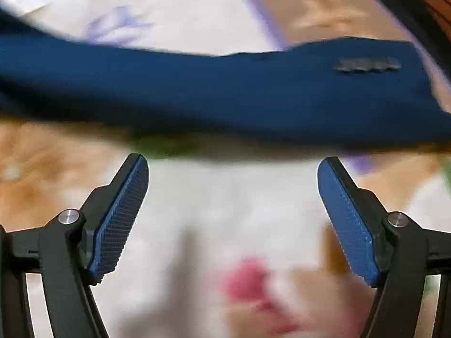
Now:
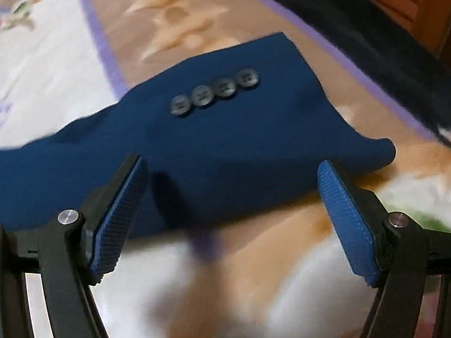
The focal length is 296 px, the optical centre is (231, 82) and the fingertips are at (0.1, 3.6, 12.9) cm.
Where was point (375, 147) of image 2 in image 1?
out of view
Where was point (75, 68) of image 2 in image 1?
[228, 14]
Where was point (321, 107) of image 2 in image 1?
[427, 98]
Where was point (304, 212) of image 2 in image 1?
[421, 157]
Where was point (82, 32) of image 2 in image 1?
out of view
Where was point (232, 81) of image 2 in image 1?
[383, 60]
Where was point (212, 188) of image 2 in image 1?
[363, 124]
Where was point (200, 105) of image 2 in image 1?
[358, 70]
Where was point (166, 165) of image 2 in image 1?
[328, 100]
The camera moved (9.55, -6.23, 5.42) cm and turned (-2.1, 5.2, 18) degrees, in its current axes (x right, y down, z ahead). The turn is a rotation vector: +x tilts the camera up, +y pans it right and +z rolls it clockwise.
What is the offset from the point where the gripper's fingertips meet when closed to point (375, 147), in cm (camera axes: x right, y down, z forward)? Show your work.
Match in image 1: out of view, so can't triangulate
Estimated depth ≈ 14.3 cm
Right of the camera ≈ 7.8 cm
Down from the camera ≈ 3.5 cm
Offset = (right, down, depth) − fingertips = (7.8, 3.5, 14.3) − (0.1, 3.6, 12.9) = (7.7, -0.1, 1.4) cm
If I closed now, would that point be between the fingertips? no
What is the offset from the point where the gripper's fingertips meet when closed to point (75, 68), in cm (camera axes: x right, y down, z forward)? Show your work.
Match in image 1: (228, 14)
Lens distortion: too large to triangulate
Estimated depth ≈ 25.4 cm
Right of the camera ≈ -15.0 cm
Down from the camera ≈ -1.3 cm
Offset = (right, down, depth) − fingertips = (-15.0, -1.3, 25.4) − (0.1, 3.6, 12.9) = (-15.1, -4.9, 12.5) cm
If I closed now, would that point be between the fingertips? no
